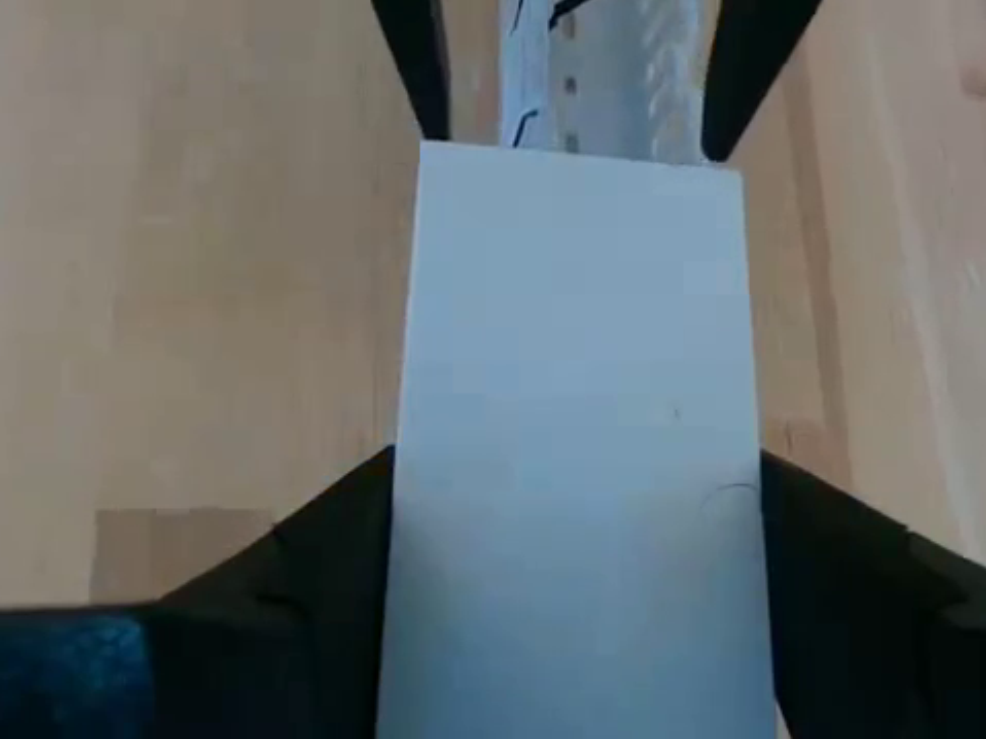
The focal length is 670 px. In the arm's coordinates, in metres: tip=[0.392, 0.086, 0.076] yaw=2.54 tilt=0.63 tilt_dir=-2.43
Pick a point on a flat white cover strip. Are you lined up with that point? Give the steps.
Flat white cover strip: at (579, 390)
Spot straight below the gripper: (579, 485)
Offset right in the image ≈ -0.007 m
Offset up in the image ≈ 0.011 m
Image right, in the arm's axes = (cos(yaw), sin(yaw)) = (cos(2.54), sin(2.54)) = (-0.824, 0.566)
Image up, in the arm's axes = (-sin(yaw), cos(yaw)) = (-0.566, -0.824)
Move = offset right × image right + offset up × image up = -0.007 × (-0.824, 0.566) + 0.011 × (-0.566, -0.824) = (0.000, -0.013) m
New position = tip + move = (0.392, 0.086) + (0.000, -0.013) = (0.392, 0.073) m
Distance to move = √(0.000² + (-0.013)²) = 0.013 m
Lined up (within 0.02 m)? 0.013 < 0.02, so yes
